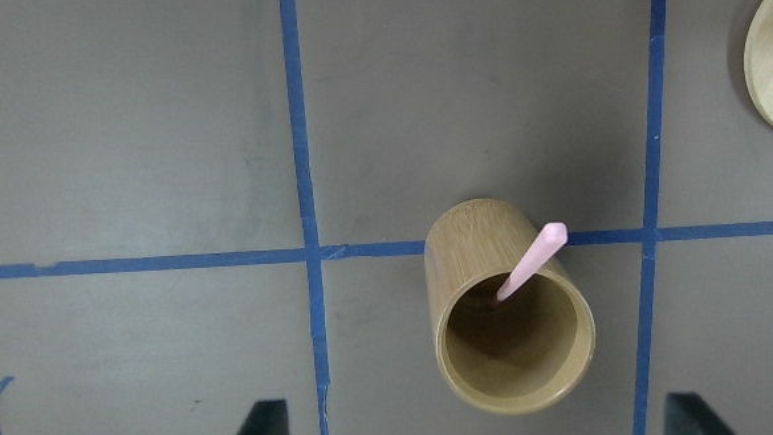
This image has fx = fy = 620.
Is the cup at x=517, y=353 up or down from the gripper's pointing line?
down
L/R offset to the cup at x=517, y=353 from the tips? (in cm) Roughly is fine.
right: 4 cm
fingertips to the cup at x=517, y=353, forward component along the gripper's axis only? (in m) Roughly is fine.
0.20 m
